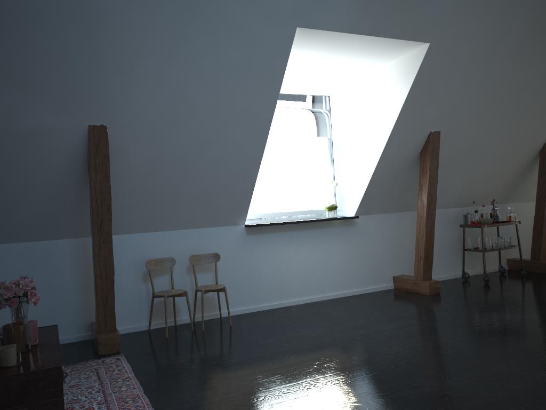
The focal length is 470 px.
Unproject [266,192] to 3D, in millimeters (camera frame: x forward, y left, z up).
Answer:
(21678, 306, 574)

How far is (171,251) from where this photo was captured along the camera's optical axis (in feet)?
15.7

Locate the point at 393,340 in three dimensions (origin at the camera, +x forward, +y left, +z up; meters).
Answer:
(3.80, -0.97, -1.09)

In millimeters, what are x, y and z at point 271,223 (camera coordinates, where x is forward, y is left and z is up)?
(5148, 15, -206)

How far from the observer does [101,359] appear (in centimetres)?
377

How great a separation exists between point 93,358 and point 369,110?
12.4 feet

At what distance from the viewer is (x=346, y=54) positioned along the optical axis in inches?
184

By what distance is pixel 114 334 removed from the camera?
155 inches

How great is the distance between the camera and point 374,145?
17.5 feet

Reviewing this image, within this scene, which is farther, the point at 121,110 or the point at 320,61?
the point at 320,61

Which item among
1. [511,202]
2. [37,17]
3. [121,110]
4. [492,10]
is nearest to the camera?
[37,17]

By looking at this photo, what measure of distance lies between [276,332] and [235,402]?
1.50 m

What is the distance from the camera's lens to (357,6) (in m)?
3.96

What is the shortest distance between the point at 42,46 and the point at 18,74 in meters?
0.27

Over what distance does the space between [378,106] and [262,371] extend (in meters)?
3.22

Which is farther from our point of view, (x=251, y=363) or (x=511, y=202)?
(x=511, y=202)

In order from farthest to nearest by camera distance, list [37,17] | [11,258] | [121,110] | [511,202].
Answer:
[511,202]
[11,258]
[121,110]
[37,17]

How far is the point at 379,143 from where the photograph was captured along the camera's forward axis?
5.25 meters

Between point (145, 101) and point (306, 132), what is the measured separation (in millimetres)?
8009

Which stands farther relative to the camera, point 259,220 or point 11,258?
point 259,220

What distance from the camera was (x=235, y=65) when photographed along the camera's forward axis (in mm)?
3886

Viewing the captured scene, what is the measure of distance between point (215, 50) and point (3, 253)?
2.55m

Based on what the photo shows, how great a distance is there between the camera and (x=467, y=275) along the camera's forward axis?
622cm
